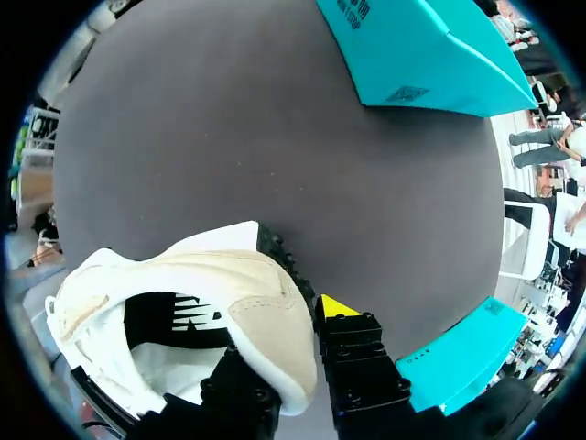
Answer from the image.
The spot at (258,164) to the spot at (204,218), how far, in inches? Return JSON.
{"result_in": 3.2}
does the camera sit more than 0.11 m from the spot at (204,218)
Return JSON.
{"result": true}
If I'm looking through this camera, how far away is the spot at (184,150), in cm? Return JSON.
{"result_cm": 17.0}
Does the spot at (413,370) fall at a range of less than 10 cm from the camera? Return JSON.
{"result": false}
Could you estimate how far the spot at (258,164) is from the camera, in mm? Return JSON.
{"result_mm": 185}
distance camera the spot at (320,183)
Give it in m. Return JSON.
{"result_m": 0.196}
